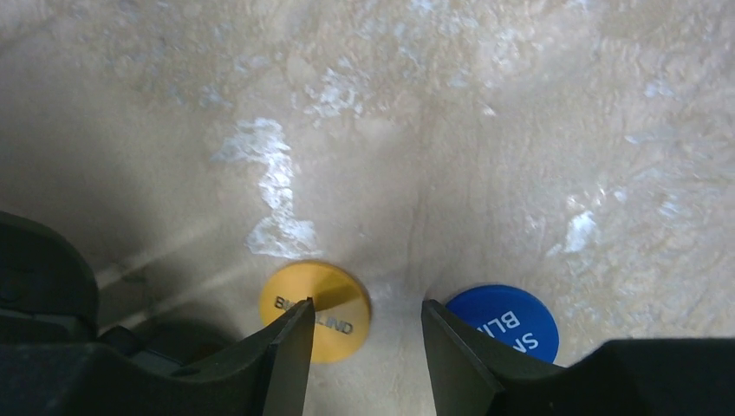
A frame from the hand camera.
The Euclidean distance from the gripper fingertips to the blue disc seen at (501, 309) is 2.0 in.
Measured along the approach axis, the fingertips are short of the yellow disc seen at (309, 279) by 0.5 in.
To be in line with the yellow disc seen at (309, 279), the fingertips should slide 0.9 in left.
